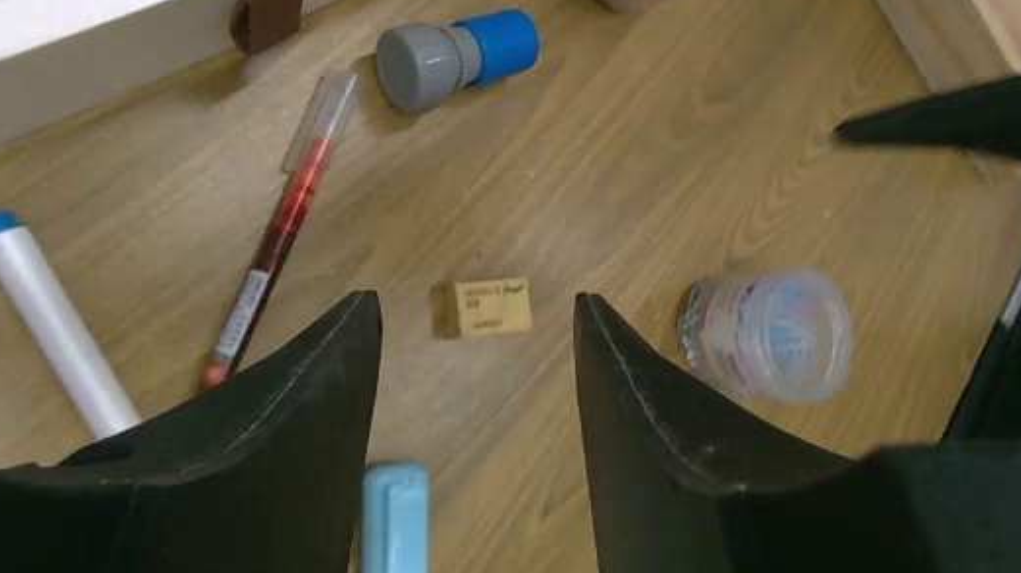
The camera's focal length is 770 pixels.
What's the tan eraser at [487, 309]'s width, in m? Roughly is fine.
0.02 meters
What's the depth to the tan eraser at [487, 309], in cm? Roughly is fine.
30 centimeters
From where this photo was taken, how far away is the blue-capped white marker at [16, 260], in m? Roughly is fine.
0.23 meters
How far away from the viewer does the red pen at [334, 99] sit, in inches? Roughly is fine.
11 inches
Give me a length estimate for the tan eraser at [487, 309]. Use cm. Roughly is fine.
3 centimeters
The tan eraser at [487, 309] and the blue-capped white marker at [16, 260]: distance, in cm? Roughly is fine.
16 centimeters
